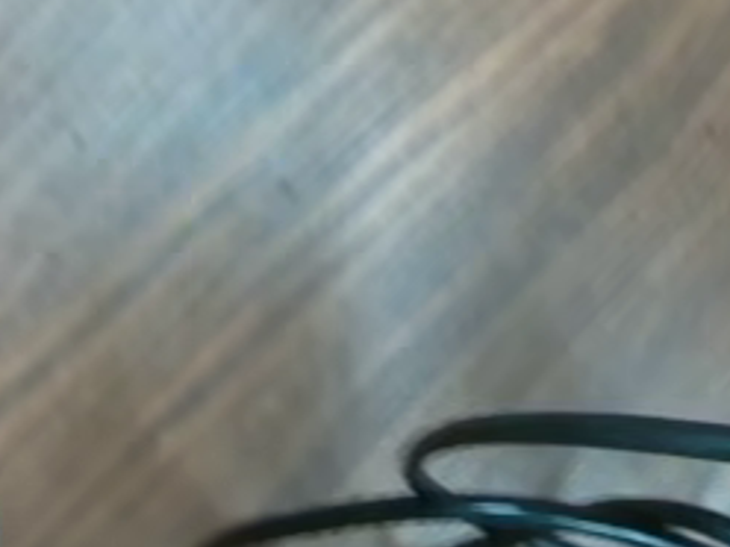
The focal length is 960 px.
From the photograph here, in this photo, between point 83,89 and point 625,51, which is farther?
point 625,51

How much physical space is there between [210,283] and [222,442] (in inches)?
1.59

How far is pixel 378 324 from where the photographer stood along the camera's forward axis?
25.6cm

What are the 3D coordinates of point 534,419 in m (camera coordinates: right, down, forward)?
(0.047, 0.040, 0.264)

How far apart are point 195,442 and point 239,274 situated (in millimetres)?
44

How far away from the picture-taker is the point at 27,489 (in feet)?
0.81

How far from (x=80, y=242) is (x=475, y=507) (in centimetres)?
12.4

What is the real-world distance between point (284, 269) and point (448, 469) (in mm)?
70

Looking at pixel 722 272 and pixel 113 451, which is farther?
pixel 722 272

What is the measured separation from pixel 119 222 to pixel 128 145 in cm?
1.9

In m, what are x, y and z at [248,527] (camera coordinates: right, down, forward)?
(-0.029, 0.065, 0.253)

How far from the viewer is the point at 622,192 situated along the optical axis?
265 millimetres

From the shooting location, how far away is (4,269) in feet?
0.80

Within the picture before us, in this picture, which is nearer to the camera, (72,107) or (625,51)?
(72,107)

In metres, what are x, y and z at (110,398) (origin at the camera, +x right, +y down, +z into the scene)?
(-0.062, 0.031, 0.248)

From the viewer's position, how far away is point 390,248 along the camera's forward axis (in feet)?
0.84

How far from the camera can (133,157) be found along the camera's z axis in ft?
0.81

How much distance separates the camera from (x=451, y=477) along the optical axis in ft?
0.85

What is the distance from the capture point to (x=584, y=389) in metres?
0.27

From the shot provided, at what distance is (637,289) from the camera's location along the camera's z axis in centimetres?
26.7

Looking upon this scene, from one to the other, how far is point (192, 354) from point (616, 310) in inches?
4.55
